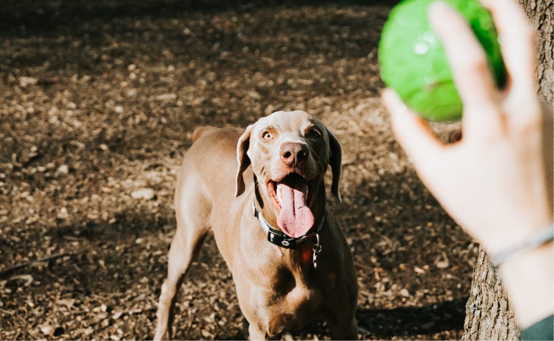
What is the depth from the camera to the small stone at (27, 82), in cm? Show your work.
Edges: (19, 81), (37, 80)
True size across the view ≈ 25.8 cm
Size in pixels = sqrt((37 - 19)^2 + (81 - 80)^2) = 18 px
Focal length ≈ 590 px
Depth = focal length * true size / size in pixels = 590 * 25.8 / 18 = 845.7 cm
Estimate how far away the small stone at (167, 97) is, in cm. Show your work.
Edges: (155, 98), (176, 96)
True size across the view ≈ 27.9 cm
Size in pixels = sqrt((176 - 155)^2 + (98 - 96)^2) = 21 px
Depth = focal length * true size / size in pixels = 590 * 27.9 / 21 = 783.9 cm
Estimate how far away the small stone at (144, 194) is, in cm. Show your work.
Edges: (131, 193), (155, 195)
True size across the view ≈ 24.2 cm
Size in pixels = sqrt((155 - 131)^2 + (195 - 193)^2) = 24 px
Depth = focal length * true size / size in pixels = 590 * 24.2 / 24 = 594.9 cm
